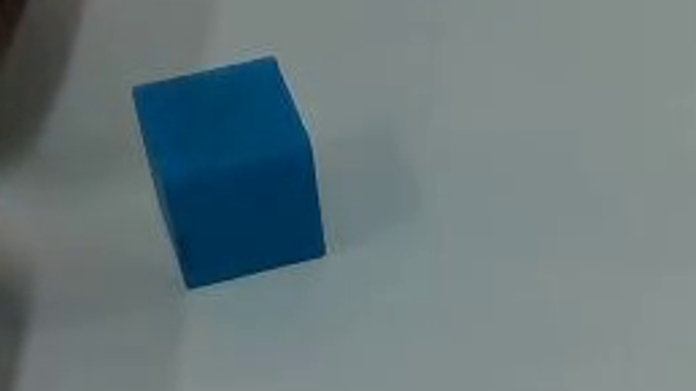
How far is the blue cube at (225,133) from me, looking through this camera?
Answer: 523 millimetres.
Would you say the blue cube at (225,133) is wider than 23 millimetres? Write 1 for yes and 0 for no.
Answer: 1
